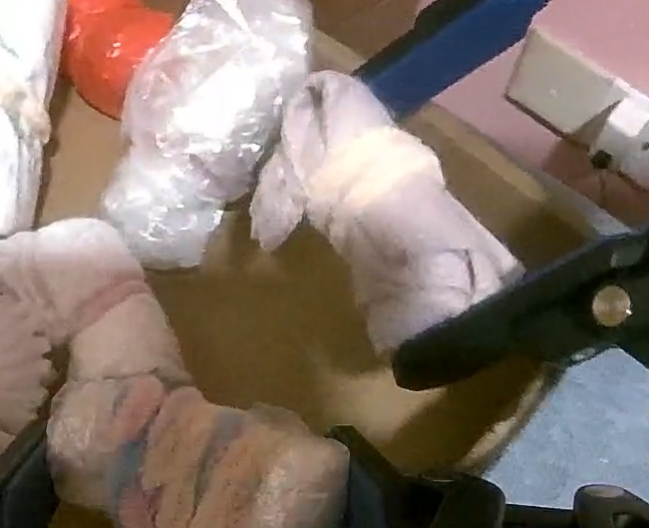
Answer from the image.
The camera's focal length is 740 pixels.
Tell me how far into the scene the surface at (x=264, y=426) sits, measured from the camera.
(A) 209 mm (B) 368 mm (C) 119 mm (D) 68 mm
(C)

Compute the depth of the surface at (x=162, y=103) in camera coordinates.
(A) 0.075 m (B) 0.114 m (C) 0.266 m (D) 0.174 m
(D)

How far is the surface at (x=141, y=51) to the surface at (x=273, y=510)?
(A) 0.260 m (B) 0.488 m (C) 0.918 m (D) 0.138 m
(D)

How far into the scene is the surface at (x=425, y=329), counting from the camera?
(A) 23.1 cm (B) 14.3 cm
(B)

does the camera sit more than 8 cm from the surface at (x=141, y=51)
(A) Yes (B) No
(A)

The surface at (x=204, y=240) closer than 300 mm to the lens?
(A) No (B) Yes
(B)

